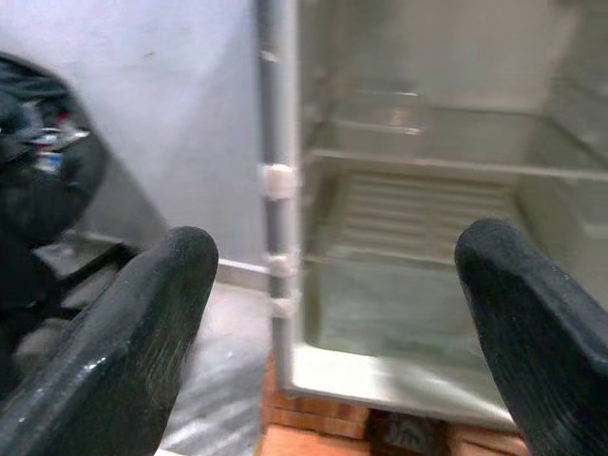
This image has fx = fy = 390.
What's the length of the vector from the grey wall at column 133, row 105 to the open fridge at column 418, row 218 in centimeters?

73.6cm

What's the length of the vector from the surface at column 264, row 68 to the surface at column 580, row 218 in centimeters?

47.2cm

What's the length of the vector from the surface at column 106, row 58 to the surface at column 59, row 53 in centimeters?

13.3cm

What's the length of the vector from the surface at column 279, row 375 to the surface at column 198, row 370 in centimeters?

39.4cm

